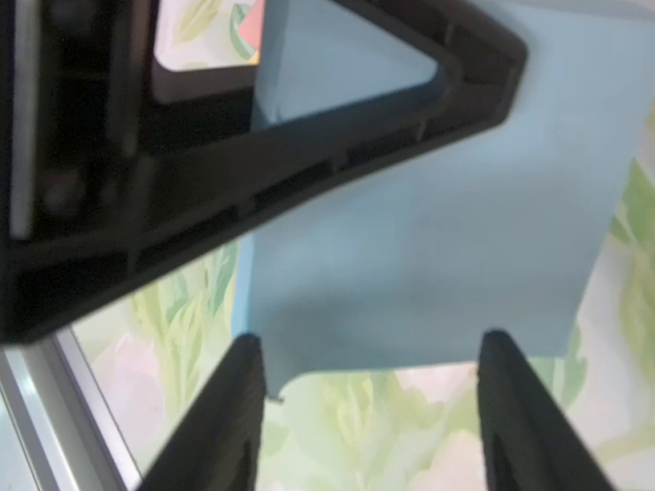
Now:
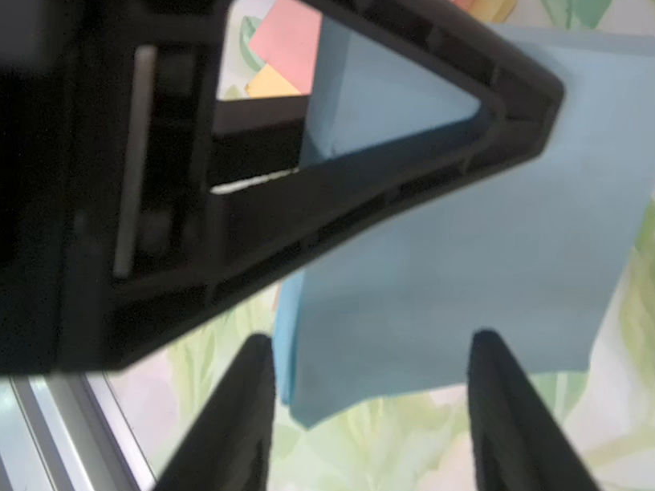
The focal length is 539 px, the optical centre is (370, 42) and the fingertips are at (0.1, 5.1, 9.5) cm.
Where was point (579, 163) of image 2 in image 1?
[549, 134]
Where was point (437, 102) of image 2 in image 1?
[392, 64]
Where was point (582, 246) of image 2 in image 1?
[557, 227]
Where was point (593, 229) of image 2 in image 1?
[567, 207]
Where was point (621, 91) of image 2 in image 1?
[592, 56]
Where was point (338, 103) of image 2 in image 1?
[282, 63]
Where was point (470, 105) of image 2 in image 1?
[427, 68]
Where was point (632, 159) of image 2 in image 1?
[607, 131]
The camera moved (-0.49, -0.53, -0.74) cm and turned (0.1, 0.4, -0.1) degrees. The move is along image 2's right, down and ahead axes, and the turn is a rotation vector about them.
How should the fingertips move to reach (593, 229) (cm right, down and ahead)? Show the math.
Same point in image 1: (567, 207)
Lens distortion: small, but non-square pixels can throw off triangulation
Depth ~ 12.7 cm
Right of the camera ~ 5.3 cm
Down from the camera ~ 4.1 cm
From the fingertips = (right, down, depth) - fingertips = (5.3, 4.1, 12.7) - (0.1, 5.1, 9.5) = (5.2, -1.0, 3.2) cm
Is that point where the fingertips would close? no
